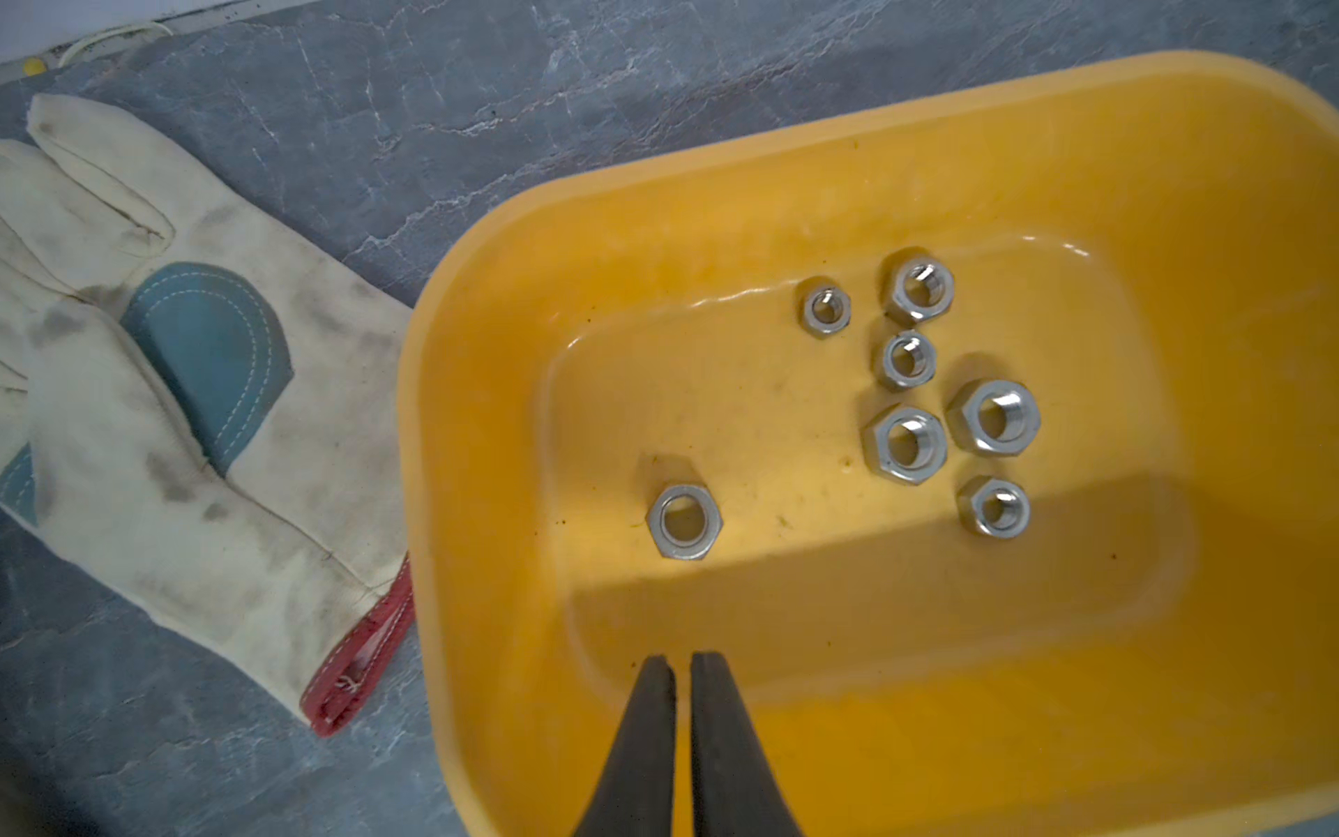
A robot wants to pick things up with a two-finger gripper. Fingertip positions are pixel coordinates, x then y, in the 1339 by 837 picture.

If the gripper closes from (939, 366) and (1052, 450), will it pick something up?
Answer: Yes

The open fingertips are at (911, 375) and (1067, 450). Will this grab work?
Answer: Yes

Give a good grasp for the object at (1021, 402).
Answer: [[970, 350], [1002, 491]]

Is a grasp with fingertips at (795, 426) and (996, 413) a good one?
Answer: No

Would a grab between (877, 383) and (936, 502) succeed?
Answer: Yes

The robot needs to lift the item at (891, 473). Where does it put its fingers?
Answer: [[872, 386], [923, 507]]

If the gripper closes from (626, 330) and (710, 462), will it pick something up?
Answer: No

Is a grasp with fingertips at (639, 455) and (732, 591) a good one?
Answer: Yes

